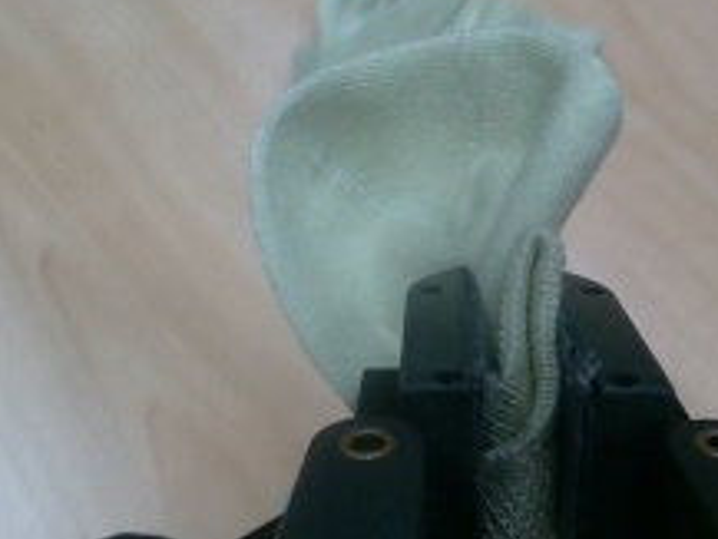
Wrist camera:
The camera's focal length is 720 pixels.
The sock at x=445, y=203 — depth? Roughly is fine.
around 13 cm

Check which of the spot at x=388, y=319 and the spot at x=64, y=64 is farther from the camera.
the spot at x=64, y=64

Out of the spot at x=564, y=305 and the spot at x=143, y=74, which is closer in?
the spot at x=564, y=305

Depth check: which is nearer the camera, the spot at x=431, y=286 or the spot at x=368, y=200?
the spot at x=431, y=286

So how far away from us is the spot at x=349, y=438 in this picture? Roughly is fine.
around 7 cm

